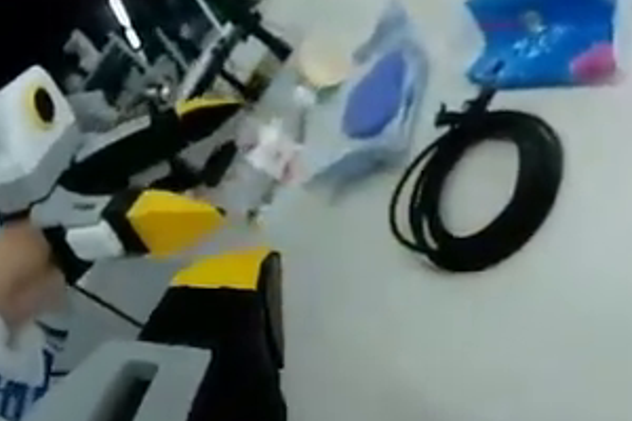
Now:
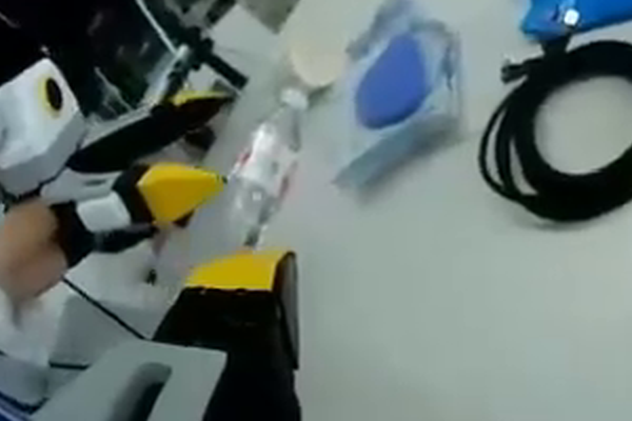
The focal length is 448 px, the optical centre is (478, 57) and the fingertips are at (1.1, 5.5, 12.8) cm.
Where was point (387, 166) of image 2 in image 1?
[352, 176]
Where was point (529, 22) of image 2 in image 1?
[475, 70]
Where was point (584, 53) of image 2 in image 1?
[497, 117]
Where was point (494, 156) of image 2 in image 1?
[407, 206]
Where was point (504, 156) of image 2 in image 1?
[417, 206]
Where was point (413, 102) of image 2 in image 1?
[383, 121]
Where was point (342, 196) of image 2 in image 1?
[316, 198]
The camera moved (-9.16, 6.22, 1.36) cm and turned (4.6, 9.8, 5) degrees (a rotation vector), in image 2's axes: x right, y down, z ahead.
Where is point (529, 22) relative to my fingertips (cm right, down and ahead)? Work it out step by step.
Match in image 1: (475, 70)
Lens distortion: small
Without the rotation = (475, 70) rotated by (-4.6, -9.8, -5) degrees = (400, 110)
Shift in x = 400 - 529 = -129 px
Pixels from centre = 400 - 478 = -78 px
Depth = (focal length · move right - pixels from centre · move ahead) / shift = (448 · (-9.16) - (-78) · 1.36) / (-129) = (-4103.68 - (-106.08)) / (-129) = -3997.6 / (-129) = 31.0 cm
Right of the camera = (x - centre x) · depth / focal length = (529 - 478) · 31.0 / 448 = 3.5 cm
Down from the camera = (y - centre y) · depth / focal length = (22 - 57) · 31.0 / 448 = -2.4 cm
From the fingertips = (right, down, depth) - fingertips = (3.5, -2.4, 31.0) - (1.1, 5.5, 12.8) = (2.4, -7.9, 18.2) cm
Would closing now pinch that exact spot? no
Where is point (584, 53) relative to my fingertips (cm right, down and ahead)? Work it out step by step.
Match in image 1: (497, 117)
Lens distortion: small
Without the rotation = (497, 117) rotated by (-4.6, -9.8, -5) degrees = (427, 156)
Shift in x = 427 - 584 = -157 px
Pixels from centre = 427 - 478 = -51 px
Depth = (focal length · move right - pixels from centre · move ahead) / shift = (448 · (-9.16) - (-51) · 1.36) / (-157) = (-4103.68 - (-69.36)) / (-157) = -4034.32 / (-157) = 25.7 cm
Right of the camera = (x - centre x) · depth / focal length = (584 - 478) · 25.7 / 448 = 6.1 cm
Down from the camera = (y - centre y) · depth / focal length = (53 - 57) · 25.7 / 448 = -0.2 cm
From the fingertips = (right, down, depth) - fingertips = (6.1, -0.2, 25.7) - (1.1, 5.5, 12.8) = (5.0, -5.7, 12.9) cm
Would closing now pinch that exact spot? no
